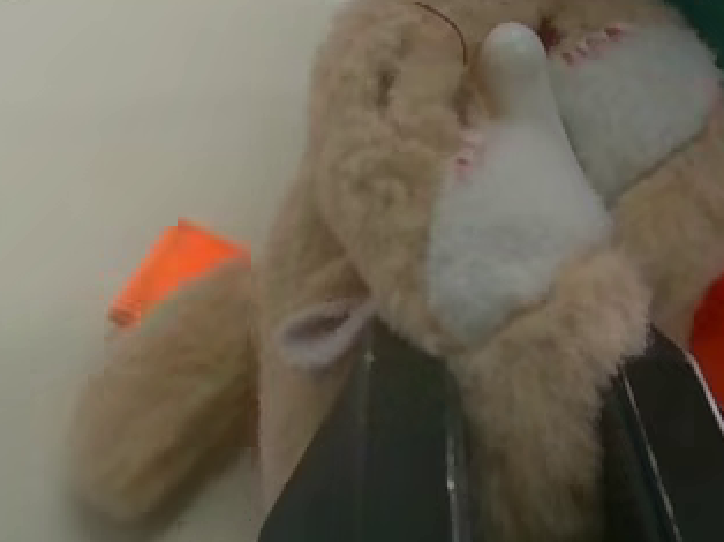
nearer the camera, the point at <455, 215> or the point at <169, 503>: the point at <455, 215>
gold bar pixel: can't see any gold bar
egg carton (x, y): no egg carton in this image
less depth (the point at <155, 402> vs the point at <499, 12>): the point at <499, 12>
